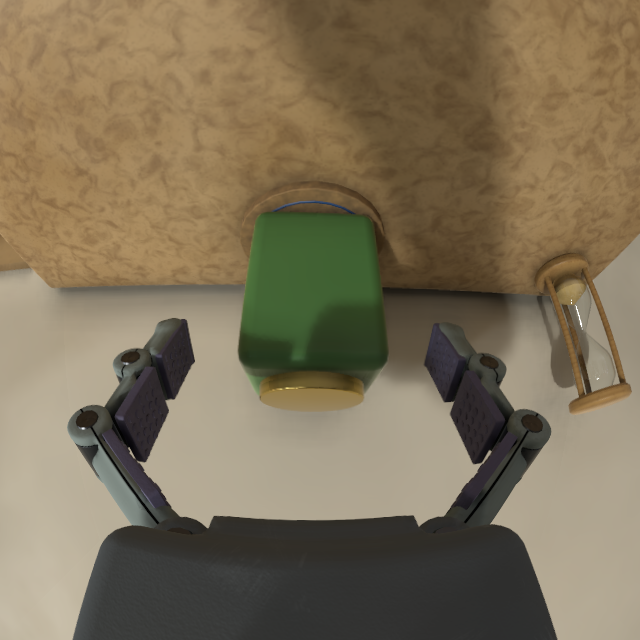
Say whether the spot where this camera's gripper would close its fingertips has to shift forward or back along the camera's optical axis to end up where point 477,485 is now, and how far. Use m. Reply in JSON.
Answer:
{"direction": "back", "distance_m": 0.074}

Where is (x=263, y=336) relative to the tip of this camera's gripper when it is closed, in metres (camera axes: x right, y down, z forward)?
(-0.021, -0.002, 0.001)

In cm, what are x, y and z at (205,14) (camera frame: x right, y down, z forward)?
(-4.6, -12.3, 8.4)

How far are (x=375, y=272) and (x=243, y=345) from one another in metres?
0.074

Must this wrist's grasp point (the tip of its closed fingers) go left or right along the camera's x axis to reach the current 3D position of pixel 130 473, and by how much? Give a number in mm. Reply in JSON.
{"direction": "left", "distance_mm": 42}

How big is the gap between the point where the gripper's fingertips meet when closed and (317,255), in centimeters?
4.9

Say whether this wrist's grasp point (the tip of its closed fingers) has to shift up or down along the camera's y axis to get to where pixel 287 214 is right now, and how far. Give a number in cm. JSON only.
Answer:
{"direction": "up", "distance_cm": 6.9}

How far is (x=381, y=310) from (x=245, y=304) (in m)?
0.064

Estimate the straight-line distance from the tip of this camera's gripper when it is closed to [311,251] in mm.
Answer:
51

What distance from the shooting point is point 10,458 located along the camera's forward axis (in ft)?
0.609

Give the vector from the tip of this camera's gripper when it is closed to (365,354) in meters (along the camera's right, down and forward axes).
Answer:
(0.024, 0.005, 0.001)

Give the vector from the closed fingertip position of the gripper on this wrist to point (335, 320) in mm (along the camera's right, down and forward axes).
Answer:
(11, -9, 7)

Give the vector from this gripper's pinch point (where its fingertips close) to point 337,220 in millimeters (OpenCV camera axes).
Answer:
(14, -65, 36)

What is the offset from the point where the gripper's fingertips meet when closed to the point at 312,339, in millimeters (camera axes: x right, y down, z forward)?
(1, -1, 2)

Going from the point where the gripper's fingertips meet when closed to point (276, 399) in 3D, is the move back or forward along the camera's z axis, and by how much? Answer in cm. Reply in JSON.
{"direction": "forward", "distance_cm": 2.0}

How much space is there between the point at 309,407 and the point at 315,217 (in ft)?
0.346

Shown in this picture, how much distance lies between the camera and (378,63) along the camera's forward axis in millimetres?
108

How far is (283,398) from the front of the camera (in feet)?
0.515

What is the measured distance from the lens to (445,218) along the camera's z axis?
19.4cm

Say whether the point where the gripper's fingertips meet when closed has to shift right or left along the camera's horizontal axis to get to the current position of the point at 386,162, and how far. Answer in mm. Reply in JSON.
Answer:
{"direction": "right", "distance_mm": 40}
